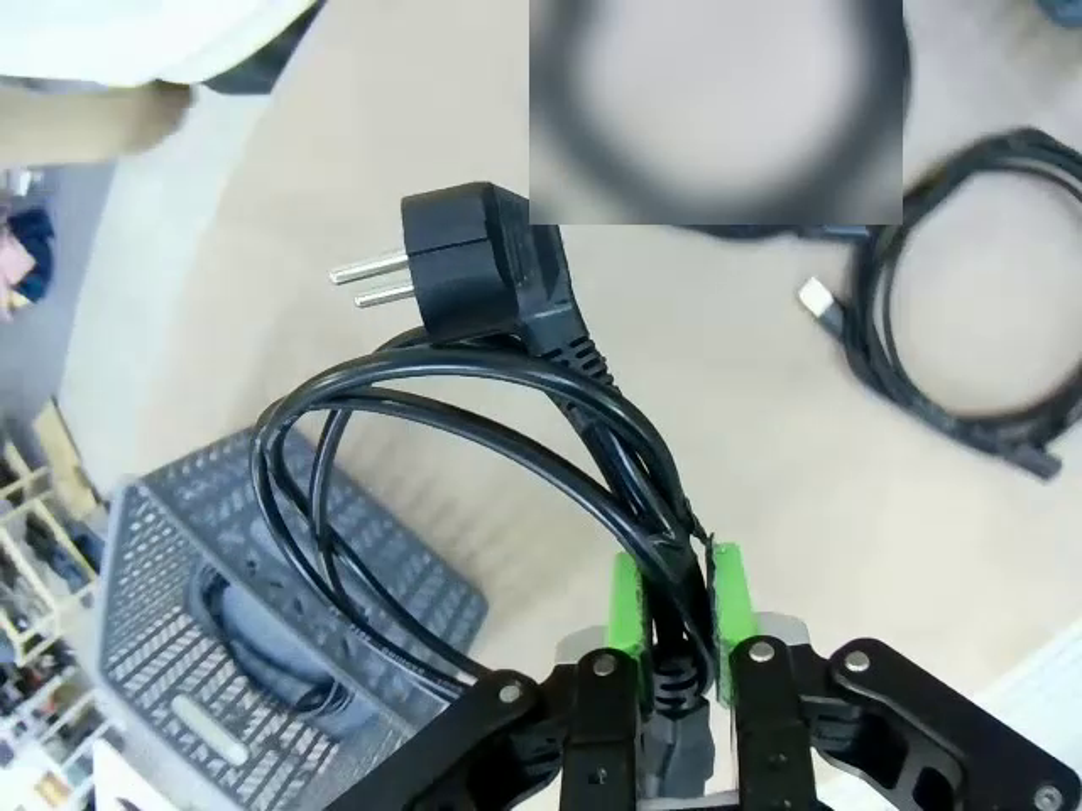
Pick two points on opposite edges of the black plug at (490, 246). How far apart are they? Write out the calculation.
Real size ≈ 3.4 cm
Opposite edges: (469, 337), (504, 189)
Size in the image = √((504 − 469)² + (337 − 189)²) = 152 px
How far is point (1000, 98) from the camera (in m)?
0.204
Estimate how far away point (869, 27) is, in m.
0.208
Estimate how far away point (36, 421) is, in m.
2.038
